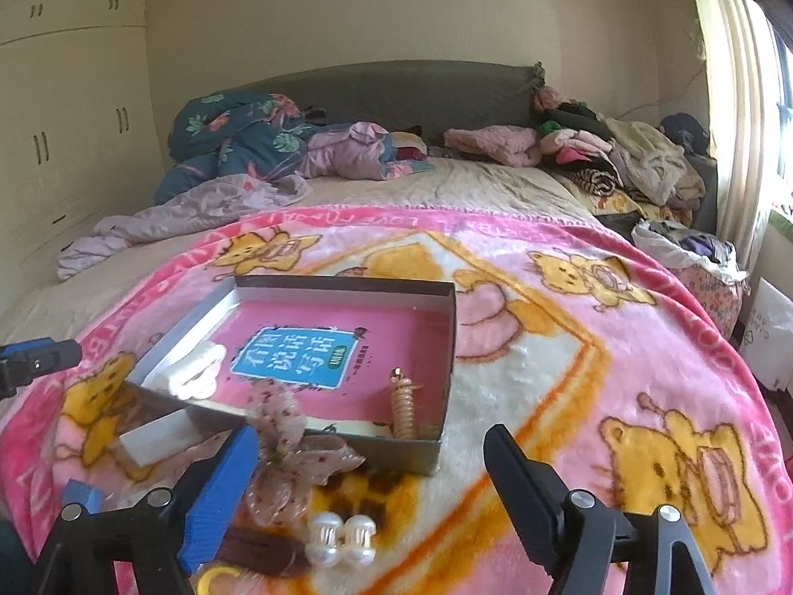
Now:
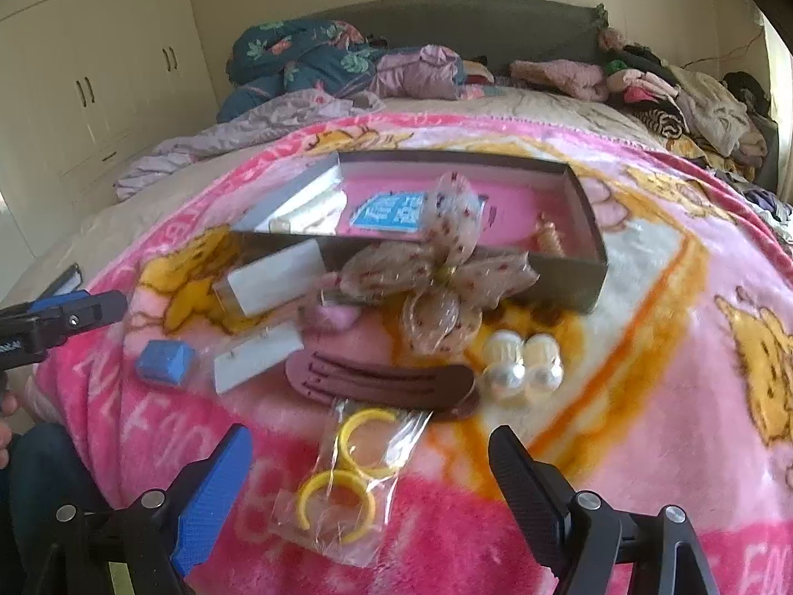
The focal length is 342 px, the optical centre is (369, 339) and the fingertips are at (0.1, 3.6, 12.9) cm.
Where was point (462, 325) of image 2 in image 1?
[296, 500]
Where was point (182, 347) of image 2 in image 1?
[93, 491]
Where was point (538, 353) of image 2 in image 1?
[350, 536]
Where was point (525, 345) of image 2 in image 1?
[343, 526]
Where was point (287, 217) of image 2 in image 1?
[168, 373]
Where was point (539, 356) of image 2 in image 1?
[350, 539]
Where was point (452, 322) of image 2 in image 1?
[285, 499]
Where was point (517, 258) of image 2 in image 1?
[337, 450]
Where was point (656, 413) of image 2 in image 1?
[483, 576]
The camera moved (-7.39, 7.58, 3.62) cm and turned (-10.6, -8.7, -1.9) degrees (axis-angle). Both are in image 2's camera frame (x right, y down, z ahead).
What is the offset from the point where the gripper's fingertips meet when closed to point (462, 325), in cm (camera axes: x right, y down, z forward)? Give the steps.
Same point in image 1: (296, 500)
Lens distortion: too large to triangulate
Depth by eye ≈ 19.2 cm
Right of the camera = (x - centre x) · depth / focal length = (462 - 369) · 19.2 / 342 = 5.2 cm
Down from the camera = (y - centre y) · depth / focal length = (325 - 339) · 19.2 / 342 = -0.8 cm
Offset = (right, down, depth) - fingertips = (5.2, -0.8, 19.2) - (0.1, 3.6, 12.9) = (5.1, -4.4, 6.3) cm
Is that point where the fingertips would close? no
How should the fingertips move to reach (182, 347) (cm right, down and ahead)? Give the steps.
Same point in image 1: (93, 491)
Lens distortion: too large to triangulate
Depth by eye ≈ 21.7 cm
Right of the camera ≈ -13.3 cm
Down from the camera ≈ 0.6 cm
Offset = (right, down, depth) - fingertips = (-13.3, 0.6, 21.7) - (0.1, 3.6, 12.9) = (-13.4, -3.0, 8.8) cm
Is that point where the fingertips would close? no
